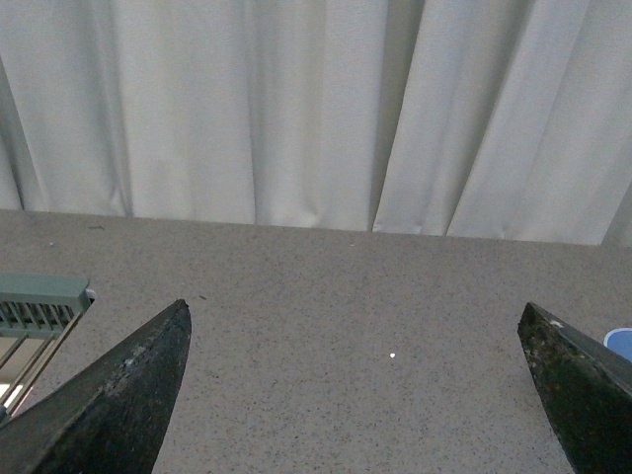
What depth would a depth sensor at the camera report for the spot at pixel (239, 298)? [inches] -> The spot at pixel (239, 298) sits about 20.0 inches away.
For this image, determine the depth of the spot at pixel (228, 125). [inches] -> Roughly 22.3 inches from the viewpoint.
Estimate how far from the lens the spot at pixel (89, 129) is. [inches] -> Roughly 22.9 inches.
